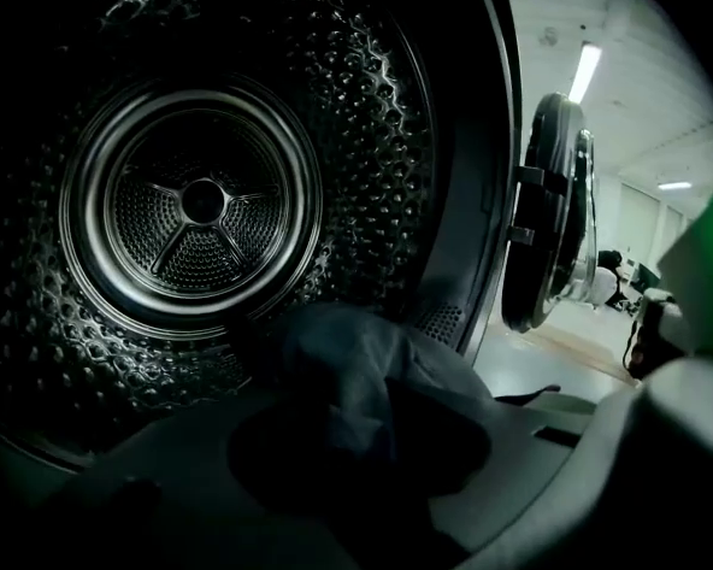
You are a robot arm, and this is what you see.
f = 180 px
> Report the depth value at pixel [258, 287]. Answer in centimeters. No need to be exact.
~43 cm
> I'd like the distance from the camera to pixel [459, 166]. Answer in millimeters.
~171 mm
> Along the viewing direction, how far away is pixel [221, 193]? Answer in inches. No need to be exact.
~13 in
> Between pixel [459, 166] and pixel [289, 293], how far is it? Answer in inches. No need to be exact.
~18 in
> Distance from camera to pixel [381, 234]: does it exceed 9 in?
Yep
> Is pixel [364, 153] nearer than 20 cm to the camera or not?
Nope
